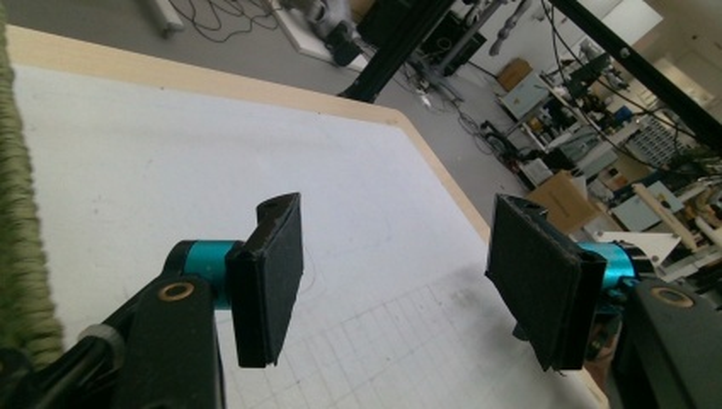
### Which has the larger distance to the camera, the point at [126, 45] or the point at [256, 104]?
The point at [126, 45]

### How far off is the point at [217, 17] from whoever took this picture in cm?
178 cm

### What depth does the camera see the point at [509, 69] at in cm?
450 cm

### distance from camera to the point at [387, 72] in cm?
141 cm

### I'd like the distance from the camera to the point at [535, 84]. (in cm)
394 cm

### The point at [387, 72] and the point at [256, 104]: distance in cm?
109 cm

